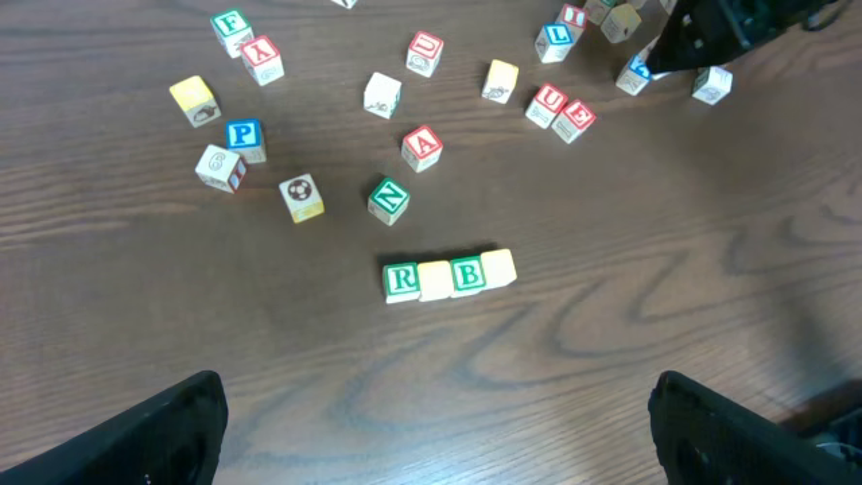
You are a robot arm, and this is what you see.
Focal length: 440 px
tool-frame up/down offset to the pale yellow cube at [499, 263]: 12.6 cm down.
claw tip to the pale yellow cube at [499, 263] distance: 32.1 cm.
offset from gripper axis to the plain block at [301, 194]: 12.2 cm left, 6.4 cm down.
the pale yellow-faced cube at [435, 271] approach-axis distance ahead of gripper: 27.5 cm.
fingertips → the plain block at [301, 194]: 33.7 cm.
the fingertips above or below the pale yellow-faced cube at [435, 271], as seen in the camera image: Below.
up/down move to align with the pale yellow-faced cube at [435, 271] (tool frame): 12.6 cm down.
